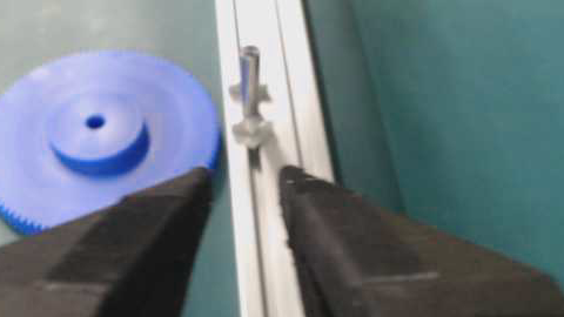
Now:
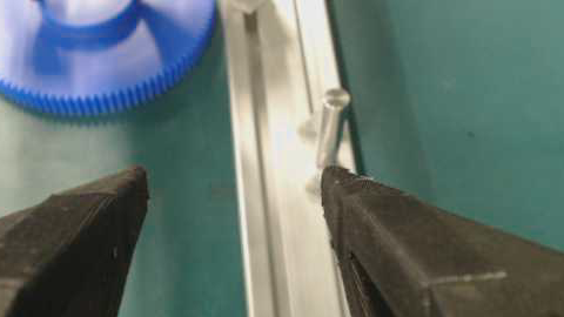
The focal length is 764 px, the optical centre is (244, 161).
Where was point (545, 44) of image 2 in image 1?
[542, 176]
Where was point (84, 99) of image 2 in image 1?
hidden
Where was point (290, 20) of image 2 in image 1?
[292, 151]
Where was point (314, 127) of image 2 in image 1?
hidden
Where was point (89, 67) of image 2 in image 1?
[97, 200]
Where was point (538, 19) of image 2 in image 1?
[534, 151]
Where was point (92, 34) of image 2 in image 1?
[101, 168]
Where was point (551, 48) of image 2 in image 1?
[547, 180]
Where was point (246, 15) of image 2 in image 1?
[250, 150]
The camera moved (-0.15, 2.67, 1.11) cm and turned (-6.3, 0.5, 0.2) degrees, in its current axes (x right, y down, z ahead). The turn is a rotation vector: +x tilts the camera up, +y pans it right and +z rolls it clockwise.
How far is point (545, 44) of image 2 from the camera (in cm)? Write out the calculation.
Same point in image 1: (542, 176)
Lens distortion: small
Without the rotation = (542, 176) rotated by (6.3, -0.5, -0.2) degrees = (535, 91)
Parallax in y = 91 - 44 = 47 px
Pixels from centre = 91 - 161 = -70 px
Depth = (focal length × move down - pixels from centre × move ahead) / parallax = (764 × 2.67 - (-70) × 1.11) / 47 = (2039.88 - (-77.7)) / 47 = 2117.58 / 47 = 45.1 cm
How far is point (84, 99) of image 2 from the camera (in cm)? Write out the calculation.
Same point in image 1: hidden, so can't triangulate
Depth by eye ≈ 41.8 cm
